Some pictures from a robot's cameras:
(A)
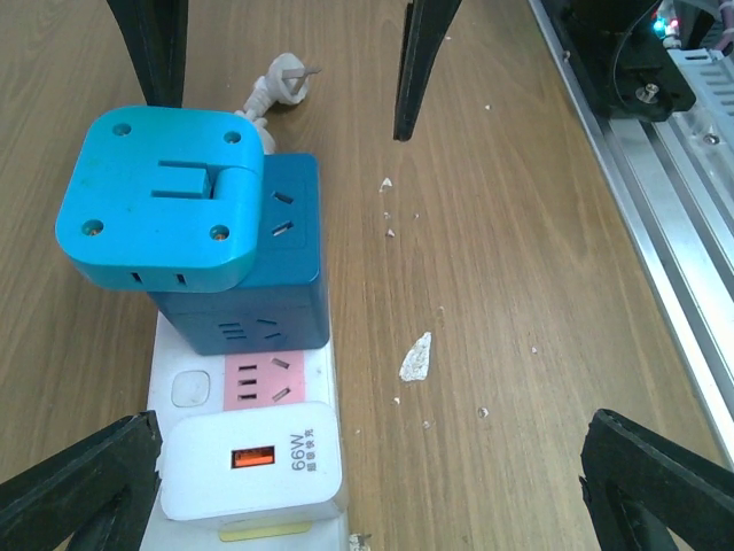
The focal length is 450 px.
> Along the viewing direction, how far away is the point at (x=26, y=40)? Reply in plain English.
It's roughly 35.9 cm from the lens.
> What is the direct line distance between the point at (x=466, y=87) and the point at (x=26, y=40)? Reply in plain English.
I'd say 35.1 cm.
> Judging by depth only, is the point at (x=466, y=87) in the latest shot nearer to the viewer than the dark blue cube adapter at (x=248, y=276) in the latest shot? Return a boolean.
False
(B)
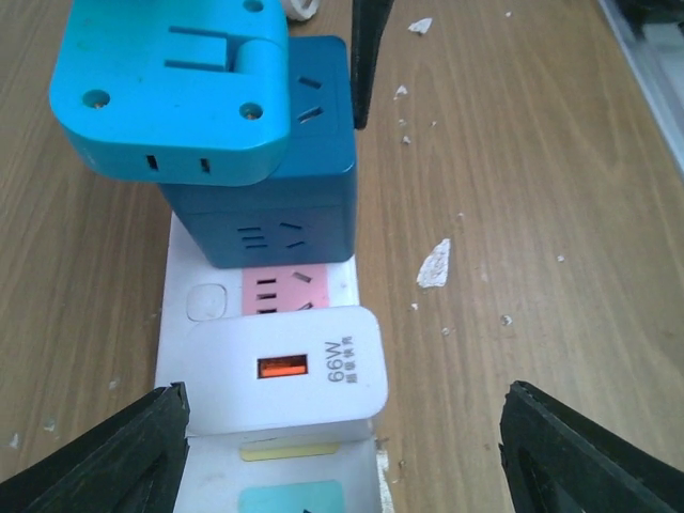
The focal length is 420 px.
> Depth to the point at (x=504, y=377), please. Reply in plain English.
Close to 17.7 cm.
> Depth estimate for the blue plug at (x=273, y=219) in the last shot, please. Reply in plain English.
13.4 cm from the camera.
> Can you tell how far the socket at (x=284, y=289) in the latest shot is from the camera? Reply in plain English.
I'd estimate 16.1 cm.
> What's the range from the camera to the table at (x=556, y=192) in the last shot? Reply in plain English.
Its depth is about 21.6 cm.
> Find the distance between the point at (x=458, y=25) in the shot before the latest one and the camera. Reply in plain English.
36.9 cm from the camera.
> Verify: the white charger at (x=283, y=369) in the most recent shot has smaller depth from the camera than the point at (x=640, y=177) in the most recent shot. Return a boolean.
True
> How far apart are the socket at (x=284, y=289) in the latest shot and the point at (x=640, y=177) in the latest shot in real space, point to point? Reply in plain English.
19.6 cm or so.
